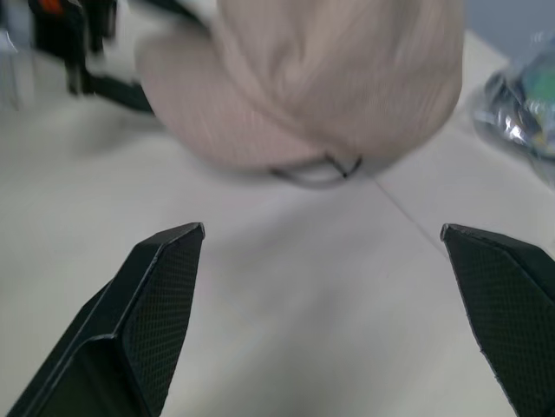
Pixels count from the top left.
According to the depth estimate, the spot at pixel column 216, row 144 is 240 mm from the camera.
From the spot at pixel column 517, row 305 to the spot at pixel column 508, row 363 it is 14 mm.
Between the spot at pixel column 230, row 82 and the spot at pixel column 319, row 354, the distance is 195 mm.
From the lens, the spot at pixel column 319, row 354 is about 230 mm away.
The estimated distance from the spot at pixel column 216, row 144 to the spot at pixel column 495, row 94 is 354 mm.
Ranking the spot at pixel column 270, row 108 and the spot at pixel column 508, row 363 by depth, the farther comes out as the spot at pixel column 270, row 108.
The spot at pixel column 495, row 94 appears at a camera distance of 400 mm.
